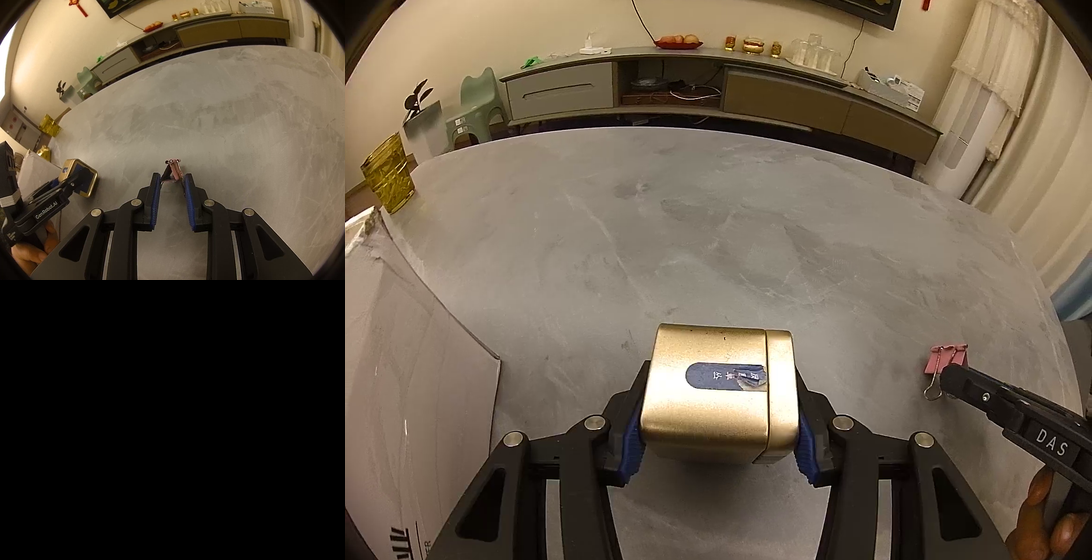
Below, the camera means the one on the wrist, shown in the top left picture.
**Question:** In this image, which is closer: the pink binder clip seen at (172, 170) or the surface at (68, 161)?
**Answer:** The pink binder clip seen at (172, 170), I think.

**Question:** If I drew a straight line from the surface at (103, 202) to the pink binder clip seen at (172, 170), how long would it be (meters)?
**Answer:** Close to 0.125m.

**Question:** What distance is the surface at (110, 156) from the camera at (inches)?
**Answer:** Around 8.2in.

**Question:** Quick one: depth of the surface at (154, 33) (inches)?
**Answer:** Roughly 36.0in.

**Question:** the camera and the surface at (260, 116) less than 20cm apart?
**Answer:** yes

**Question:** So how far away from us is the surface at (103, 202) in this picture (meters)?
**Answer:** Approximately 0.165m.

